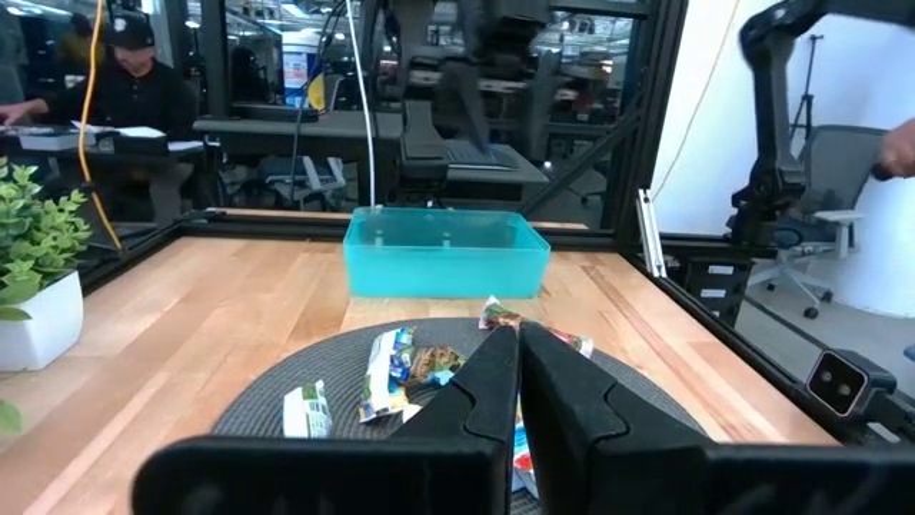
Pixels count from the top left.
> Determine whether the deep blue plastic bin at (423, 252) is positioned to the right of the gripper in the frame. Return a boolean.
False
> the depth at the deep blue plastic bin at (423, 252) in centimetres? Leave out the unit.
55.2
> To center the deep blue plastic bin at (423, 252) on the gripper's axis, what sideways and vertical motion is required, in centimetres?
5.7 left, then 12.2 down
